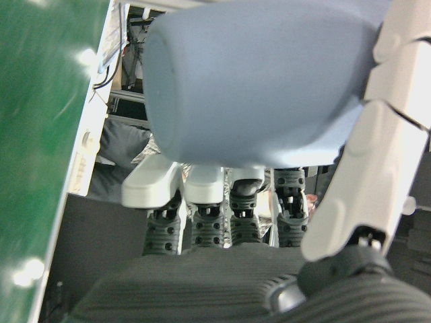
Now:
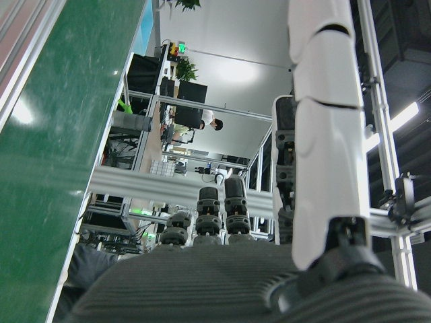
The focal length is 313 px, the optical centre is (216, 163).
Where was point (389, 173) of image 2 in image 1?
out of view
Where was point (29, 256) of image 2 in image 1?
out of view
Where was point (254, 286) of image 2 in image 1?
on the gripper
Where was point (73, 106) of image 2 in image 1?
out of view
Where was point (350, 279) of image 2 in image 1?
on the gripper
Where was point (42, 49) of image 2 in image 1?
out of view
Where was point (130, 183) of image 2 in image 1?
out of view
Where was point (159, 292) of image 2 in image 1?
on the gripper
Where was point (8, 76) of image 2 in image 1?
out of view
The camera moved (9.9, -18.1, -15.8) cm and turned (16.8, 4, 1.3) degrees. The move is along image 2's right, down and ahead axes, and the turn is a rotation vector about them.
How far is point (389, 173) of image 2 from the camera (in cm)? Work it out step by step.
In image 1: out of view, so can't triangulate
Depth ≈ 86.8 cm
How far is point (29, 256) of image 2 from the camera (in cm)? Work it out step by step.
In image 1: out of view, so can't triangulate
Depth ≈ 36.2 cm
